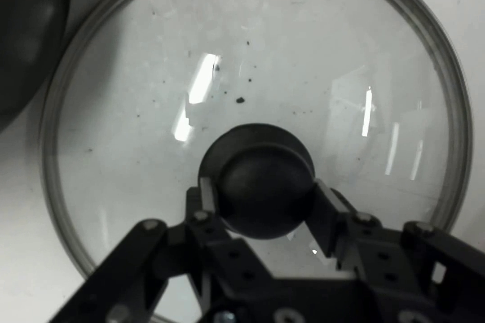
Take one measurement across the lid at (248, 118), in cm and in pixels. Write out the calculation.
True size ≈ 25.2 cm
Endpoints: (41, 144), (466, 91)
Size in pixels = √((466 − 41)² + (144 − 91)²) = 428 px
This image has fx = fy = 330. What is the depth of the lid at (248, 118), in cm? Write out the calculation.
Depth = focal length × true size ÷ size in pixels = 330 × 25.2 ÷ 428 = 19.4 cm
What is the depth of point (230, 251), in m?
0.098
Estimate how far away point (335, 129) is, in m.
0.199
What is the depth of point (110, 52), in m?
0.195
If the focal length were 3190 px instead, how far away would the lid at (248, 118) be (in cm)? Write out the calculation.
Depth = focal length × true size ÷ size in pixels = 3190 × 25.2 ÷ 428 = 187.8 cm
